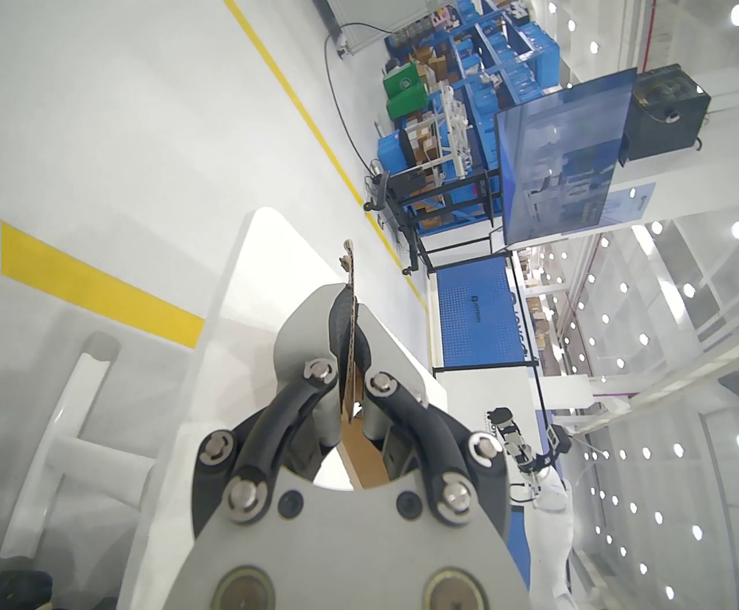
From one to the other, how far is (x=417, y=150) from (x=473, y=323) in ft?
7.425

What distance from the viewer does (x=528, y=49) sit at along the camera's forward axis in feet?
9.821

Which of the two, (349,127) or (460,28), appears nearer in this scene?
(349,127)

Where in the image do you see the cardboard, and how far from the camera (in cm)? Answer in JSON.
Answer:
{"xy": [353, 341], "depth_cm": 11.4}

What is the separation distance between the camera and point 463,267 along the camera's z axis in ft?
13.109

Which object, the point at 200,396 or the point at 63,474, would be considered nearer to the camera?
the point at 200,396

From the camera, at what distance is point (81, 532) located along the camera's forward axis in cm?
51.2

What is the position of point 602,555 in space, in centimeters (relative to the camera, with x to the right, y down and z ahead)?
(493.7, 486.7, 482.1)

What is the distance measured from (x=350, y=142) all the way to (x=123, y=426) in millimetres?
2351

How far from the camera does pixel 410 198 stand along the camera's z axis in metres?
2.613

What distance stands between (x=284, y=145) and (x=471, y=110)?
297.5cm

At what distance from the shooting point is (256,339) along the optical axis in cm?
24.9

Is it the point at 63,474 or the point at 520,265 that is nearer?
the point at 63,474

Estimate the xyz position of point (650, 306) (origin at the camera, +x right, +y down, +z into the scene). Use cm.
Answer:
(400.2, -4.7, 344.8)

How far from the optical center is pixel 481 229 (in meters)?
3.417

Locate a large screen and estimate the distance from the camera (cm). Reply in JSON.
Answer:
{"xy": [555, 172], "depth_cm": 201.9}

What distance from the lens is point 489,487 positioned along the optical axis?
0.208 feet

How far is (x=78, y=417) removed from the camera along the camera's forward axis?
1.763 feet

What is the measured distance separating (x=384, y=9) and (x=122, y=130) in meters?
2.557
